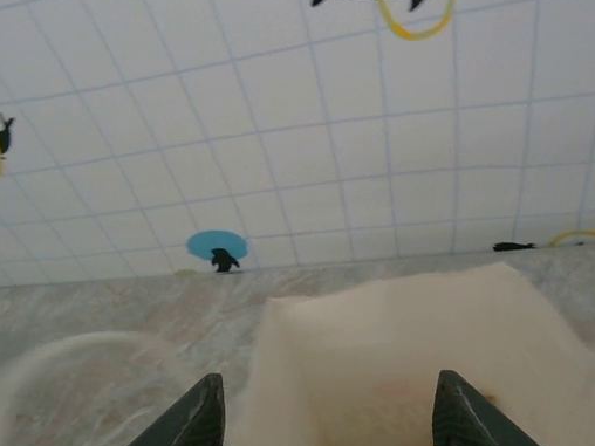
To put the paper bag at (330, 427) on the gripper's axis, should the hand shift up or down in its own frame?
Down
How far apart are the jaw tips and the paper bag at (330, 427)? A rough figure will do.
About 9 inches
